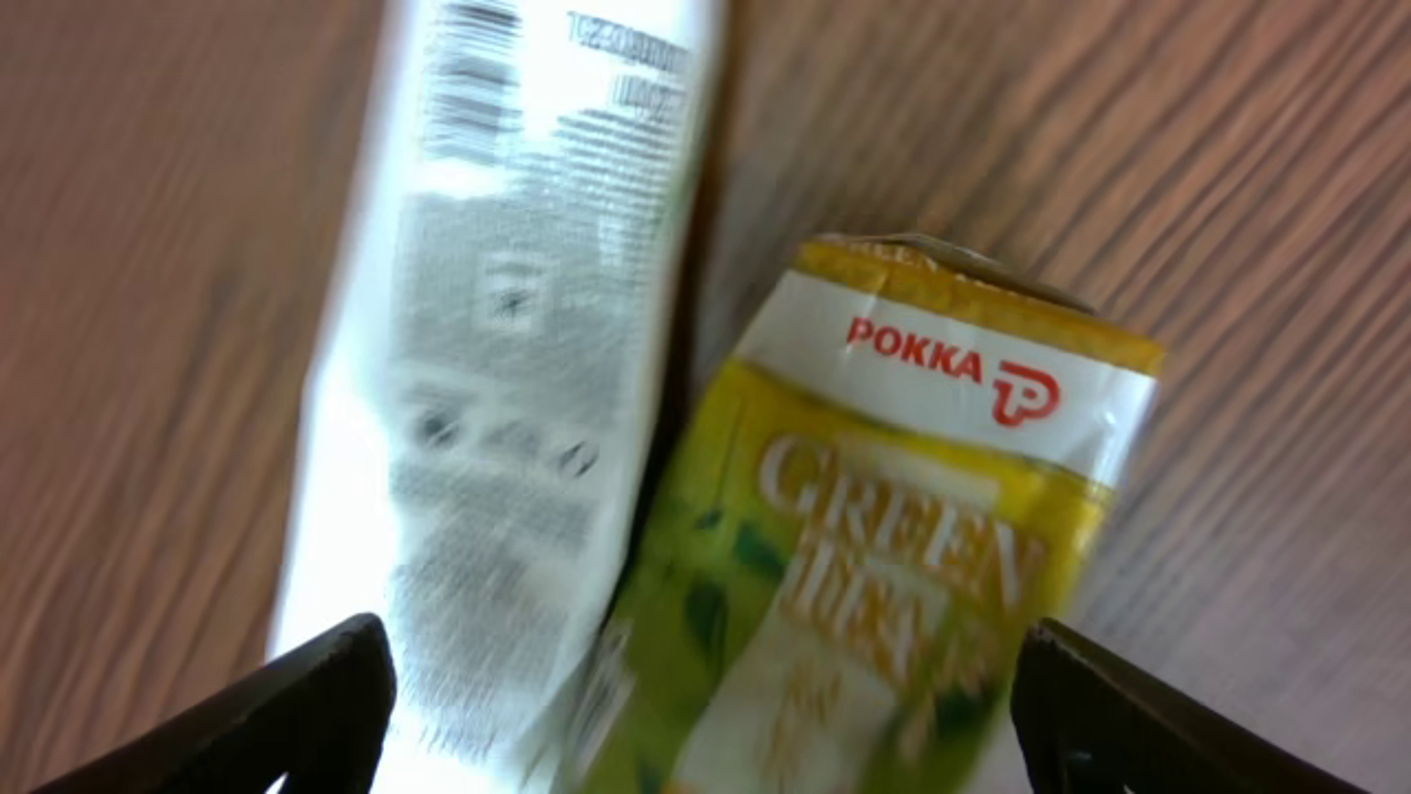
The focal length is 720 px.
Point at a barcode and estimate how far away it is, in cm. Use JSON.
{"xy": [472, 80], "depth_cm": 10.3}
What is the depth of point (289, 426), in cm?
16.0
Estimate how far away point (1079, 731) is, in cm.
7.9
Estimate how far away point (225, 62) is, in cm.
14.8
